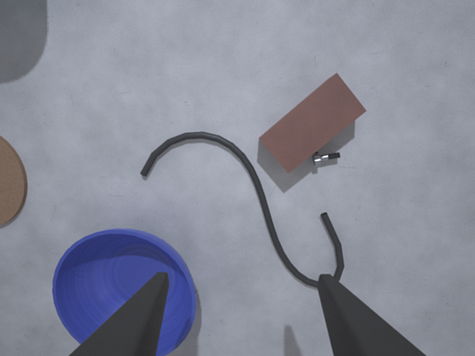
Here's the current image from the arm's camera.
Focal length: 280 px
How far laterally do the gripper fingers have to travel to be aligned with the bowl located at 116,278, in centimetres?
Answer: 11.7 cm to the left
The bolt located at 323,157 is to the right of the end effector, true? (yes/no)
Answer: yes
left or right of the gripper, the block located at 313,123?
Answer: right
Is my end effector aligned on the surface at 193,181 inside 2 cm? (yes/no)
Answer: no
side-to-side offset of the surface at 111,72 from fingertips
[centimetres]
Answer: 10.7 cm to the left
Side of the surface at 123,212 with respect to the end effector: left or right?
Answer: left
